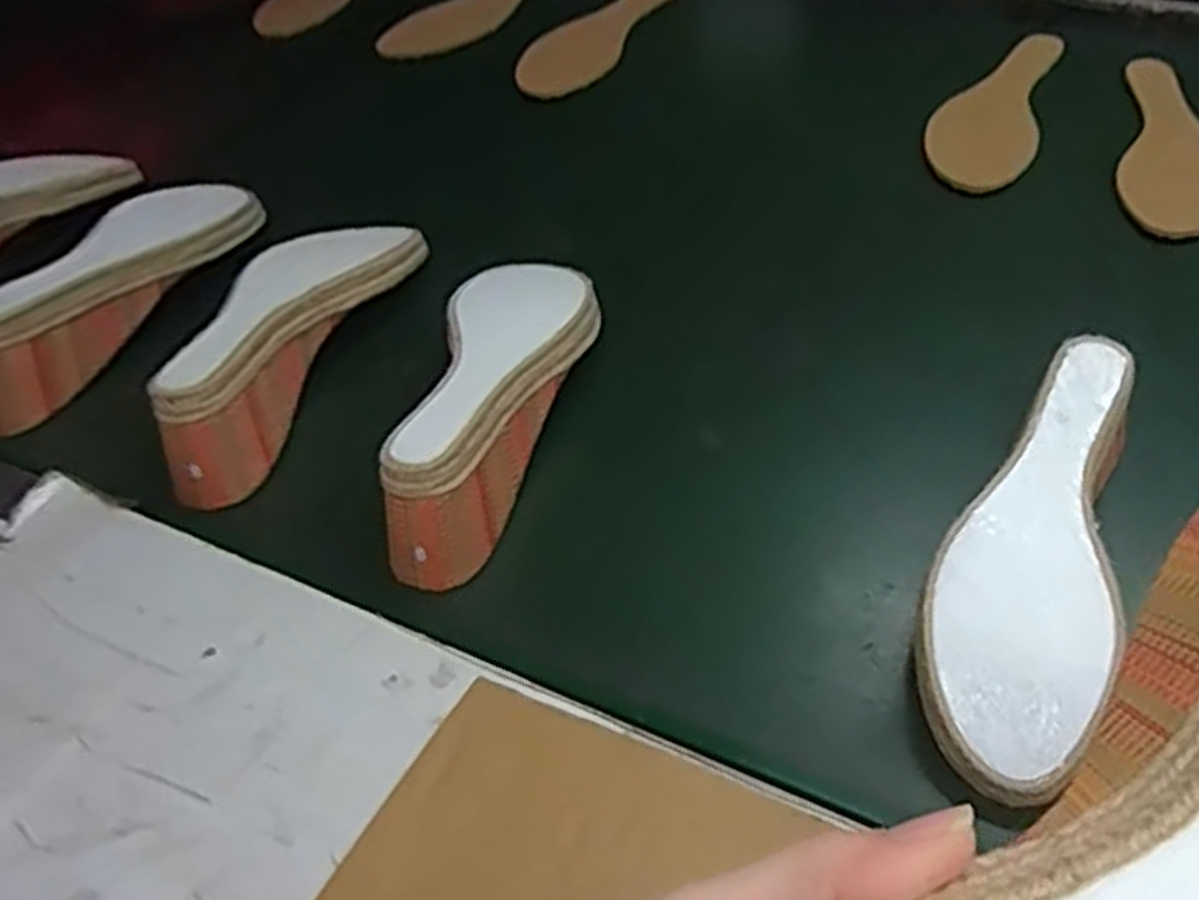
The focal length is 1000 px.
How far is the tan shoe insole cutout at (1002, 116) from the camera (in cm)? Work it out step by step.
Edge pixels: (924, 160), (1064, 47)
True size ≈ 14.0 cm
Apparent size = √((1064 − 924)² + (160 − 47)²) = 180 px
Distance from the camera = focal length × true size / apparent size = 1000 × 14.0 / 180 = 77.8 cm
